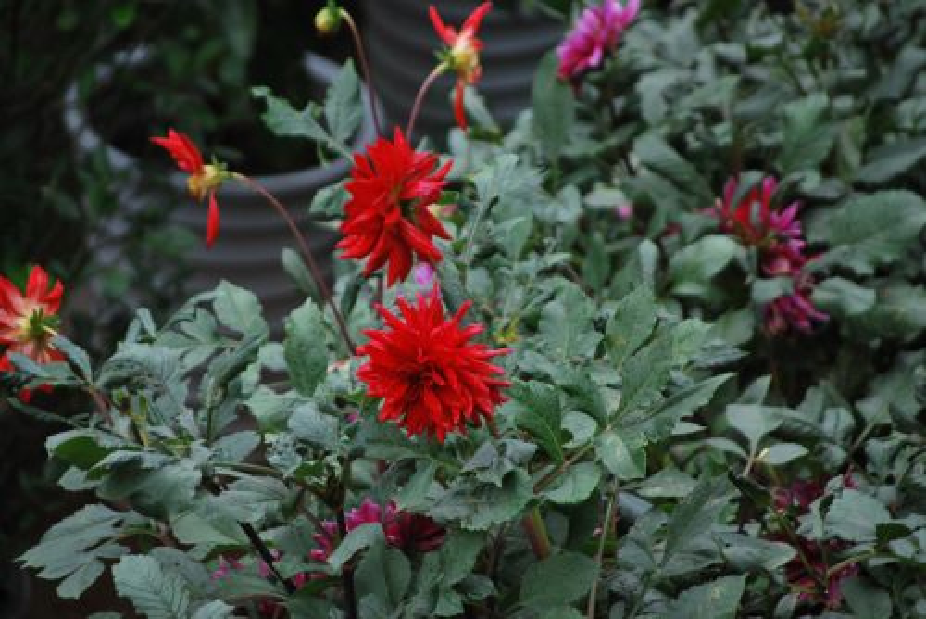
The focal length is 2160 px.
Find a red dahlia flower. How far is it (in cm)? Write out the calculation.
Position in the image: (393, 206)
Edge pixels: (389, 284), (400, 130)
Size in the image = sqrt((400 - 389)^2 + (284 - 130)^2) = 154 px
Real size ≈ 10.3 cm
Depth = focal length * real size / size in the image = 2160 * 10.3 / 154 = 144.5 cm
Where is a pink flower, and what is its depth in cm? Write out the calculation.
Position in the image: (391, 525)
Edge pixels: (313, 536), (443, 529)
Size in the image = sqrt((443 - 313)^2 + (536 - 529)^2) = 130 px
Real size ≈ 8.8 cm
Depth = focal length * real size / size in the image = 2160 * 8.8 / 130 = 146.2 cm
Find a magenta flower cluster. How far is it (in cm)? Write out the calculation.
Position in the image: (773, 251)
Edge pixels: (734, 178), (808, 332)
Size in the image = sqrt((808 - 734)^2 + (332 - 178)^2) = 171 px
Real size ≈ 14.8 cm
Depth = focal length * real size / size in the image = 2160 * 14.8 / 171 = 186.9 cm
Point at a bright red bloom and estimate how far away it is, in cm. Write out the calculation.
Position in the image: (430, 369)
Edge pixels: (376, 308), (491, 417)
Size in the image = sqrt((491 - 376)^2 + (417 - 308)^2) = 158 px
Real size ≈ 9.9 cm
Depth = focal length * real size / size in the image = 2160 * 9.9 / 158 = 135.3 cm
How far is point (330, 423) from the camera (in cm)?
141.5
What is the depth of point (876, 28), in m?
2.098
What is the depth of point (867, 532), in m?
1.500
